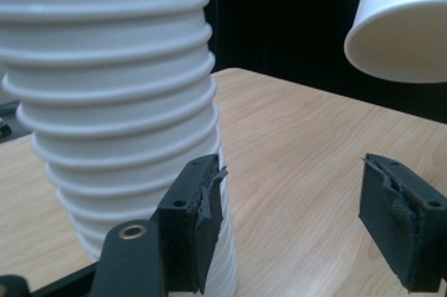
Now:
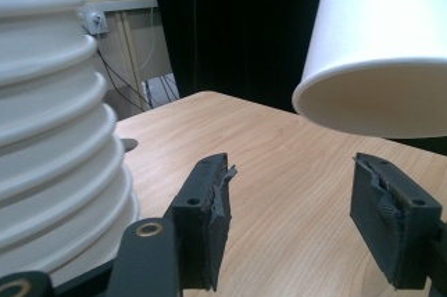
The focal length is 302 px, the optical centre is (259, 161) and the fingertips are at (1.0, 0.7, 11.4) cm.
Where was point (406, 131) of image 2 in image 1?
[430, 79]
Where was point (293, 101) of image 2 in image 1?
[342, 49]
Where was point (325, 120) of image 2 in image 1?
[368, 67]
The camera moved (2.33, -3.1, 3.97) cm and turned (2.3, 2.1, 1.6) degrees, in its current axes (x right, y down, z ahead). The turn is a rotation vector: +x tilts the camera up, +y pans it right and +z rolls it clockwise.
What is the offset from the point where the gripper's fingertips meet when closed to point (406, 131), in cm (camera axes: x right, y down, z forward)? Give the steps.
Same point in image 1: (430, 79)
Lens distortion: small
With the camera's turn undone = (430, 79) rotated by (-2.3, -2.1, -1.6) degrees = (412, 89)
Shift in y = 89 − 131 = -42 px
Pixels from centre = 89 − 161 = -72 px
Depth = (focal length × move down − pixels from centre × move ahead) ÷ shift = (302 × (-3.1) − (-72) × 3.97) ÷ (-42) = (-936.2 − (-285.84)) ÷ (-42) = -650.36 ÷ (-42) = 15.5 cm
Right of the camera = (x − centre x) × depth ÷ focal length = (406 − 259) × 15.5 ÷ 302 = 7.5 cm
Down from the camera = (y − centre y) × depth ÷ focal length = (131 − 161) × 15.5 ÷ 302 = -1.5 cm
From the fingertips = (right, down, depth) − fingertips = (7.5, -1.5, 15.5) − (1.0, 0.7, 11.4) = (6.5, -2.2, 4.1) cm
Between the fingers? no
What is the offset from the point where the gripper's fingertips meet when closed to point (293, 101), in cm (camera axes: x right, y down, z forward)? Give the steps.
Same point in image 1: (342, 49)
Lens distortion: small
With the camera's turn undone = (342, 49) rotated by (-2.3, -2.1, -1.6) degrees = (326, 61)
Shift in y = 61 − 101 = -40 px
Pixels from centre = 61 − 161 = -100 px
Depth = (focal length × move down − pixels from centre × move ahead) ÷ shift = (302 × (-3.1) − (-100) × 3.97) ÷ (-40) = (-936.2 − (-397)) ÷ (-40) = -539.2 ÷ (-40) = 13.5 cm
Right of the camera = (x − centre x) × depth ÷ focal length = (293 − 259) × 13.5 ÷ 302 = 1.5 cm
Down from the camera = (y − centre y) × depth ÷ focal length = (101 − 161) × 13.5 ÷ 302 = -2.7 cm
From the fingertips = (right, down, depth) − fingertips = (1.5, -2.7, 13.5) − (1.0, 0.7, 11.4) = (0.5, -3.4, 2.1) cm
Between the fingers? no
